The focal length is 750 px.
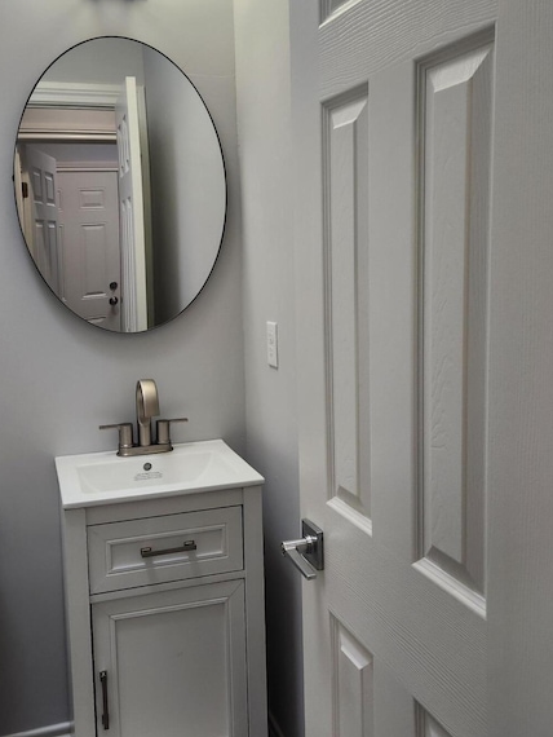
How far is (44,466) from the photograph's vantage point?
2.04 meters

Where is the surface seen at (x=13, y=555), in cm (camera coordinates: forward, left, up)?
(204, 72, -51)

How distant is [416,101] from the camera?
846 millimetres

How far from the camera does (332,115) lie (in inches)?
41.8

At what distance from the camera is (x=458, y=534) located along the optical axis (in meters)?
0.84

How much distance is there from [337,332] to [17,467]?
127 centimetres

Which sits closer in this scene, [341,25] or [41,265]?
[341,25]

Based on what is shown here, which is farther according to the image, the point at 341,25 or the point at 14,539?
the point at 14,539

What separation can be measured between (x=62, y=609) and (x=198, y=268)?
3.37ft

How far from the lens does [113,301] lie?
2.04 meters

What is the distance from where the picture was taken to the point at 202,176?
2080mm

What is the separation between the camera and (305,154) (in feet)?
3.74

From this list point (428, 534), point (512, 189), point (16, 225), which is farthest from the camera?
point (16, 225)

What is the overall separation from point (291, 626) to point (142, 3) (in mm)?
1686

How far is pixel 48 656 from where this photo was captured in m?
2.10

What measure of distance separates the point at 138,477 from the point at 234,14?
1297mm

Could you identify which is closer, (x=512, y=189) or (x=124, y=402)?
(x=512, y=189)

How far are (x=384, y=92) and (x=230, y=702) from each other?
4.89ft

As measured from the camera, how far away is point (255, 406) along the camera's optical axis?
2.14 meters

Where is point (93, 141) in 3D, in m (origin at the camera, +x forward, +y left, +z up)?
(1.98, 0.49, 0.61)

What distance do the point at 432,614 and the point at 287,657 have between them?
1194mm

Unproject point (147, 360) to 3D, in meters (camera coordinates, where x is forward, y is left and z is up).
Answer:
(2.12, 0.37, 0.02)

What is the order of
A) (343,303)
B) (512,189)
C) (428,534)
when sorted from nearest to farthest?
(512,189), (428,534), (343,303)
